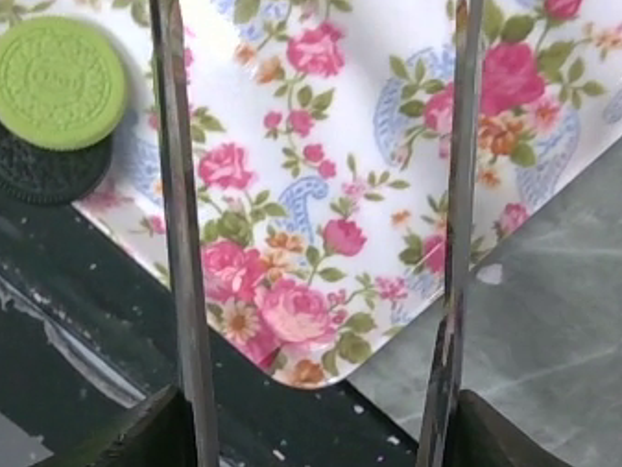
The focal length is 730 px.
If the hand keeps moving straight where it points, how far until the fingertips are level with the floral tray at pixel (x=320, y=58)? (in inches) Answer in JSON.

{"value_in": 5.7}

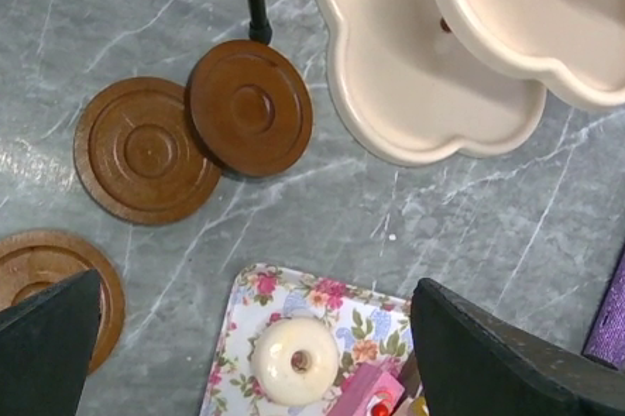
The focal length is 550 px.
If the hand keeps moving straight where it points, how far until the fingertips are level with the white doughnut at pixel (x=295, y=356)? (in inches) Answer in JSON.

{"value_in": 4.5}

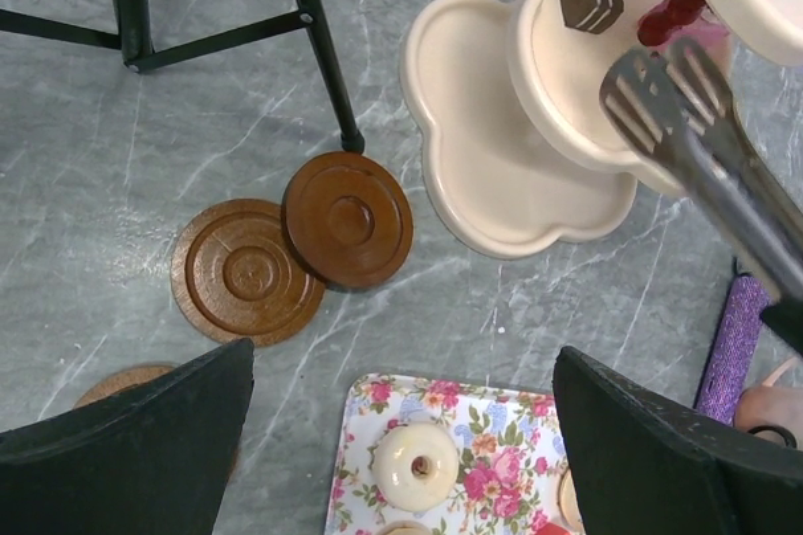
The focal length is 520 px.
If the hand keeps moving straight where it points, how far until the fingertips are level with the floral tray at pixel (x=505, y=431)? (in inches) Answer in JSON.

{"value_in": 4.8}

